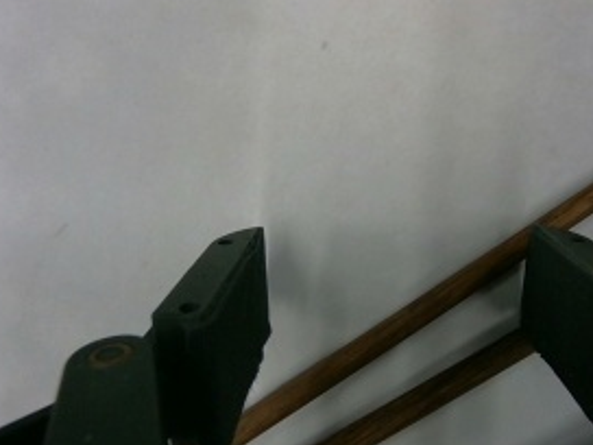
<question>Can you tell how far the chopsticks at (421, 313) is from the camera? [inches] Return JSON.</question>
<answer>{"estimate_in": 4.3}</answer>
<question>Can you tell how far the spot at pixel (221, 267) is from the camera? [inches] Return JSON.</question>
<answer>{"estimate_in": 3.2}</answer>
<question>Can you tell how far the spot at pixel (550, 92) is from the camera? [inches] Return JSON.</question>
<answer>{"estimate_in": 3.8}</answer>
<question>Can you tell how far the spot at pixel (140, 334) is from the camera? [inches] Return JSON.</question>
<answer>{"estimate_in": 4.8}</answer>
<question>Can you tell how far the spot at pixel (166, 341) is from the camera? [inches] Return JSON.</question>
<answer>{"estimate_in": 2.7}</answer>
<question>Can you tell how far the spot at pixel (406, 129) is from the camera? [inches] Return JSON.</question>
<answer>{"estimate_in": 4.1}</answer>
